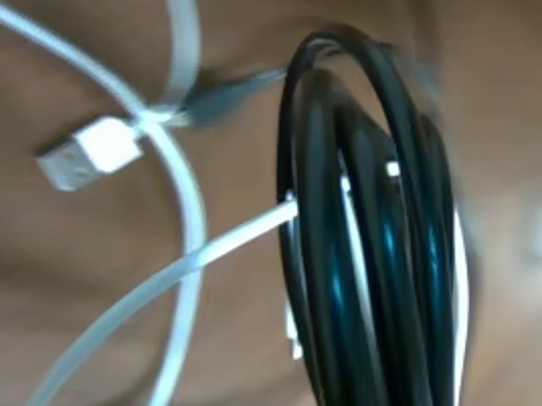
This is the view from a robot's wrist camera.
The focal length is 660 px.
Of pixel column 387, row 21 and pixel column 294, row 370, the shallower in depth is pixel column 294, row 370.
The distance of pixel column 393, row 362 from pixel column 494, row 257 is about 11 inches.
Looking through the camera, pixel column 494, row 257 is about 13 inches away.
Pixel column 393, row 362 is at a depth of 3 inches.
